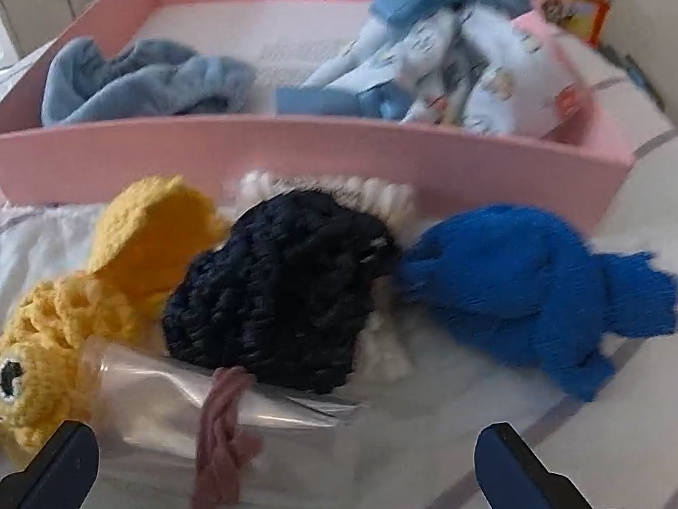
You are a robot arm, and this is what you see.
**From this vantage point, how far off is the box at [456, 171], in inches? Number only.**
6.1

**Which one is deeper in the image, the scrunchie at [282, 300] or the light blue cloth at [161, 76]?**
light blue cloth

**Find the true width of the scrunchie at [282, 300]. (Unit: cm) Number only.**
4.8

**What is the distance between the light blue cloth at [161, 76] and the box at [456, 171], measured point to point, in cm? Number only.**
13.2

